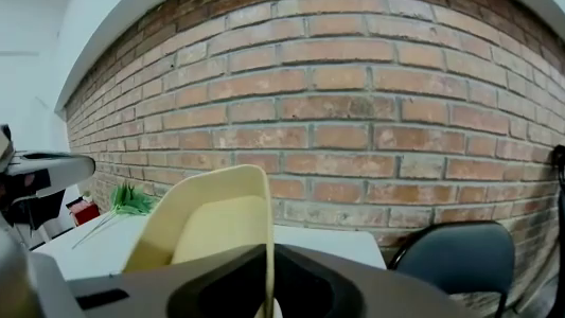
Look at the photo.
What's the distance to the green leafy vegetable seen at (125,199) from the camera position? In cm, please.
I'd say 38.4 centimetres.
